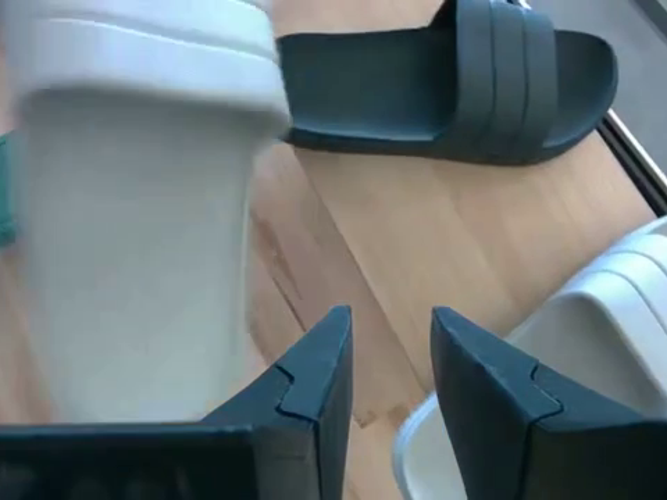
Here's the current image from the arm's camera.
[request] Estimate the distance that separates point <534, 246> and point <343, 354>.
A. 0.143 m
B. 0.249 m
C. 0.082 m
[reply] B
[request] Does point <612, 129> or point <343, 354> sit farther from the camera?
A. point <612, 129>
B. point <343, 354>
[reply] A
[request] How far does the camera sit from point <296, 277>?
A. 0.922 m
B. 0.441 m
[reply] B
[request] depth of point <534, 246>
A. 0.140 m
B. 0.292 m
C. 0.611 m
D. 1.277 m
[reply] B
